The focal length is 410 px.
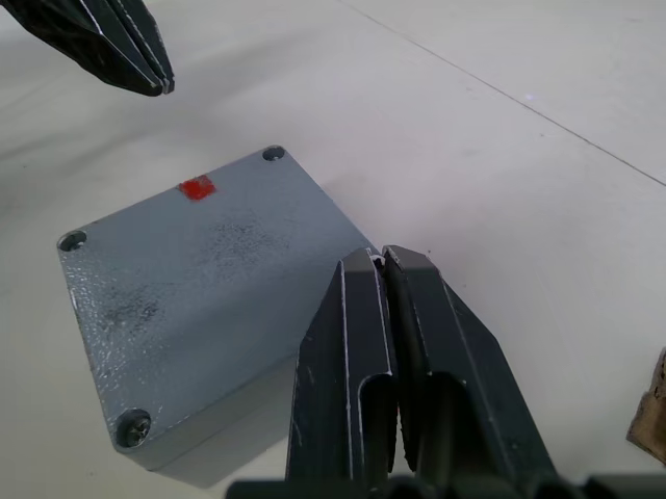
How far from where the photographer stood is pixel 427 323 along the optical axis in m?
0.065

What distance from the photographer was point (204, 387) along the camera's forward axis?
9.9cm

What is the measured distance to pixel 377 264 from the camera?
90 mm

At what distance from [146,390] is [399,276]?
0.069 m

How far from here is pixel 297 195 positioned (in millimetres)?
140

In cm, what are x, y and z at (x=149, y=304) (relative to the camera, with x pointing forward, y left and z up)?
(11.5, 5.2, -1.6)

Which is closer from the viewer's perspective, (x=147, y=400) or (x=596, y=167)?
(x=147, y=400)

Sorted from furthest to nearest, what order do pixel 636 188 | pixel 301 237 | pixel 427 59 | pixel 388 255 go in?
pixel 427 59 > pixel 636 188 > pixel 301 237 > pixel 388 255

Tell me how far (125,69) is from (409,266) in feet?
0.345

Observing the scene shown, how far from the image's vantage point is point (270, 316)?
0.361 ft

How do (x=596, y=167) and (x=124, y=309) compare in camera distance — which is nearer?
(x=124, y=309)

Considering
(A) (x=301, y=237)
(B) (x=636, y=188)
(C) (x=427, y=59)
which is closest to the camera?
(A) (x=301, y=237)

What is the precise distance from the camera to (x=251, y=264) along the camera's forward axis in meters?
0.122

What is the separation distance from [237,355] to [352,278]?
0.044 meters

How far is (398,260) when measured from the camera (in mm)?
82

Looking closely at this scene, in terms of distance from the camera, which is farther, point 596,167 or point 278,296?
point 596,167

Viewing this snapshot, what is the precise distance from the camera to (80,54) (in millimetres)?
123

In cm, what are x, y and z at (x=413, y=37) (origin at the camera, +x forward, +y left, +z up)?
(32.3, -6.5, 16.9)

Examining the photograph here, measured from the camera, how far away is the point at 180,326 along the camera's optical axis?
4.30 inches

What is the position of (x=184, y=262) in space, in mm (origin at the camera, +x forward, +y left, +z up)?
(123, 45, -5)

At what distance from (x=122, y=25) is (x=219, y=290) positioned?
82 mm

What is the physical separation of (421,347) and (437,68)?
0.921 ft

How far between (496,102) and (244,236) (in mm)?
212
